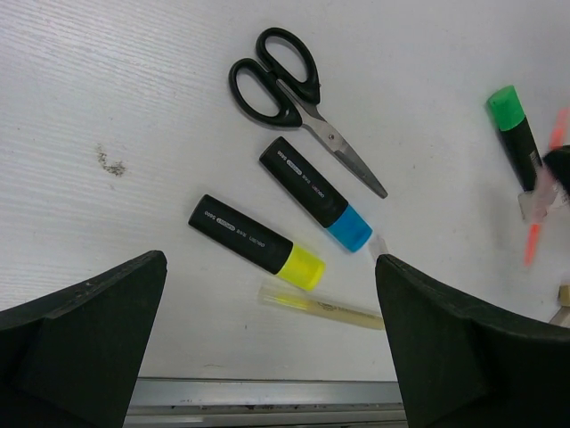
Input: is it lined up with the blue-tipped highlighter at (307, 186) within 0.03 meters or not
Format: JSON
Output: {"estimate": false}
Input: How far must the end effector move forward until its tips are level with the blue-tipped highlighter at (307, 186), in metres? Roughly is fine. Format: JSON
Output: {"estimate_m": 0.10}
